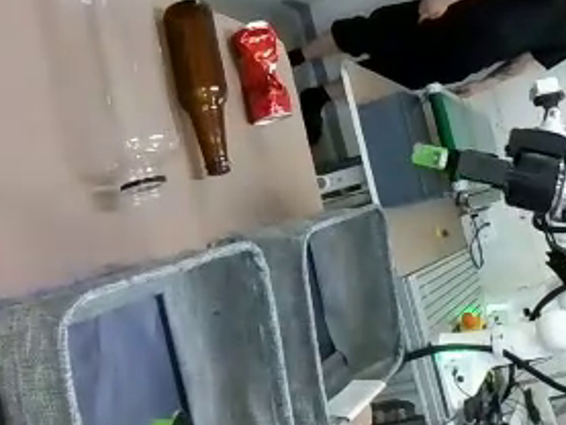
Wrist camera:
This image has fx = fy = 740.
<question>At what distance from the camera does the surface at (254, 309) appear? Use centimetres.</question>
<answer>The camera is 66.5 centimetres from the surface at (254, 309).</answer>
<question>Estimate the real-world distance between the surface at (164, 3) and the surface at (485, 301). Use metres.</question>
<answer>Roughly 2.391 metres.</answer>
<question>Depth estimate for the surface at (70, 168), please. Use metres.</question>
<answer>It's about 0.620 metres away.</answer>
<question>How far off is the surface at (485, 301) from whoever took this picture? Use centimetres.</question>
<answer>293.1 centimetres or so.</answer>
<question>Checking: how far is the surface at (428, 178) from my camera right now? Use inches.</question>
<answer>77.7 inches or so.</answer>
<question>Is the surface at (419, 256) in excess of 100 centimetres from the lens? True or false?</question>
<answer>True.</answer>
